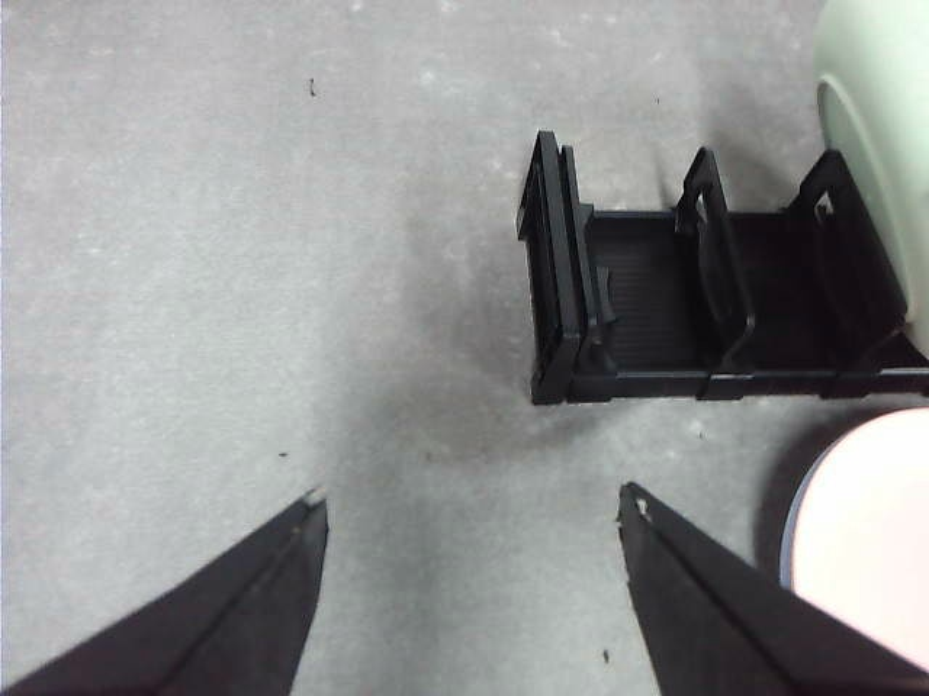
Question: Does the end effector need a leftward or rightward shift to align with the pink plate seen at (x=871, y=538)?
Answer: right

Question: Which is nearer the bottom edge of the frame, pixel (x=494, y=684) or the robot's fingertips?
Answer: pixel (x=494, y=684)

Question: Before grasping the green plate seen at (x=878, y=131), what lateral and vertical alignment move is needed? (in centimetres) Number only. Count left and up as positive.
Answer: -16.3, +6.0

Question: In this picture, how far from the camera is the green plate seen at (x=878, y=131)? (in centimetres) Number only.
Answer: 27.0

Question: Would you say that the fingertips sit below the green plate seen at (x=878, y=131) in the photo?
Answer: yes

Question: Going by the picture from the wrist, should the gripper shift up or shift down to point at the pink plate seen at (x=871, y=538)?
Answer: down

